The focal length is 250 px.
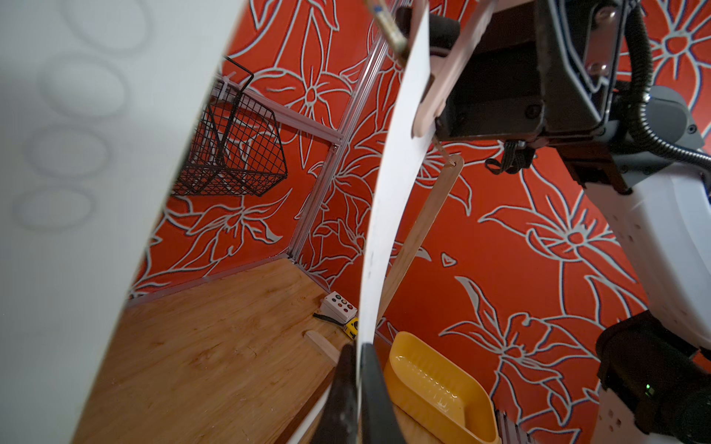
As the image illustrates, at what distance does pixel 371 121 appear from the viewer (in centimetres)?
74.3

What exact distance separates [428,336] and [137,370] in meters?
0.641

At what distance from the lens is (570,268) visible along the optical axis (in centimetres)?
56.8

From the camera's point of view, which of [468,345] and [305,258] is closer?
[468,345]

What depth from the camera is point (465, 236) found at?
657 millimetres

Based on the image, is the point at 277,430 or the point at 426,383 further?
the point at 426,383

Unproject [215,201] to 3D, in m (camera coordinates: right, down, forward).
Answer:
(-0.305, -0.026, 0.525)

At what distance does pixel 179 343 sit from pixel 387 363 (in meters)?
0.393

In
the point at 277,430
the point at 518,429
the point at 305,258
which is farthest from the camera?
the point at 305,258

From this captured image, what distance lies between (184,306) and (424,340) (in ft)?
1.984

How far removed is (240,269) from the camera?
0.662 meters

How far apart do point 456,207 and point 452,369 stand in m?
0.375

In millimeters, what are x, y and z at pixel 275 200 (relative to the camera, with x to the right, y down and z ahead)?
(-231, -37, 683)

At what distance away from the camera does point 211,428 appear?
34.7 centimetres

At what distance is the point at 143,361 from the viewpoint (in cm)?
37.6

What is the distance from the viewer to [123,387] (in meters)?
0.339

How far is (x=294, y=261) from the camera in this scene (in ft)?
2.712

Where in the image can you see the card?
(392, 192)
